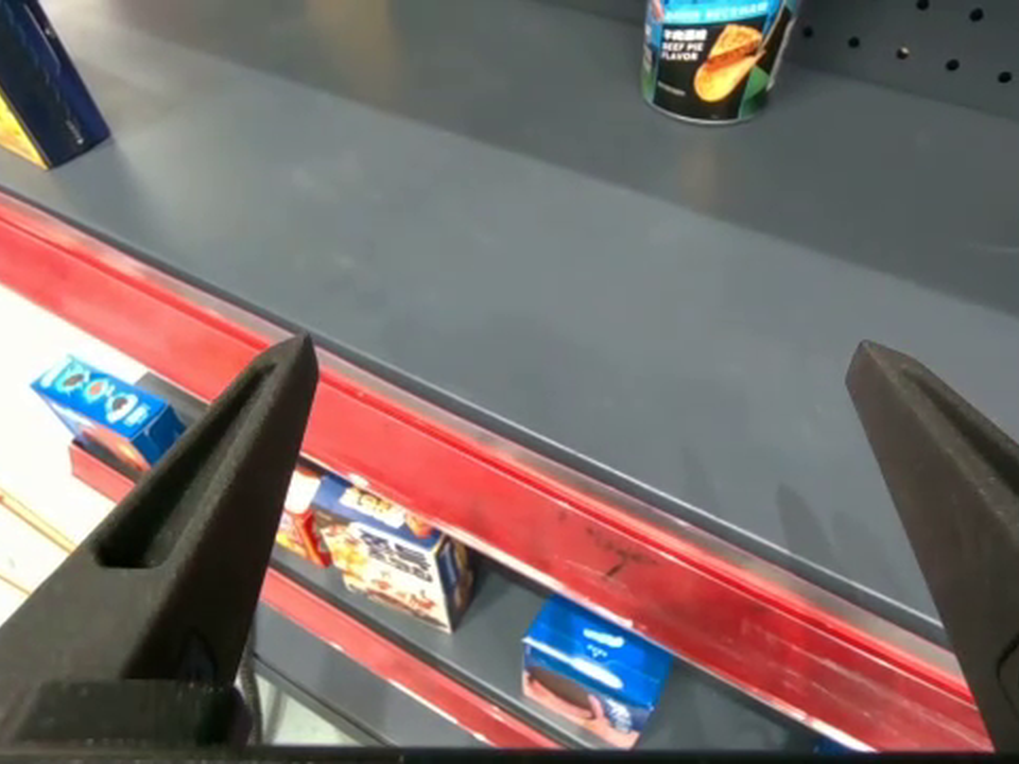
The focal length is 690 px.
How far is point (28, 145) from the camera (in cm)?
33.9
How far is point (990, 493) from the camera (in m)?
0.085
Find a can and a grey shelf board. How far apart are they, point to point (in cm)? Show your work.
Can: pixel (714, 39), depth: about 34.7 cm
Grey shelf board: pixel (393, 166), depth: about 34.5 cm
Gap in the image plane: about 17.4 cm
Depth gap = 34.7 - 34.5 = 0.2 cm
Distance = sqrt(gap in the image plane^2 + depth gap^2) = sqrt(17.4^2 + 0.2^2) = 17.4 cm
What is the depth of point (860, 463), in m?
0.251
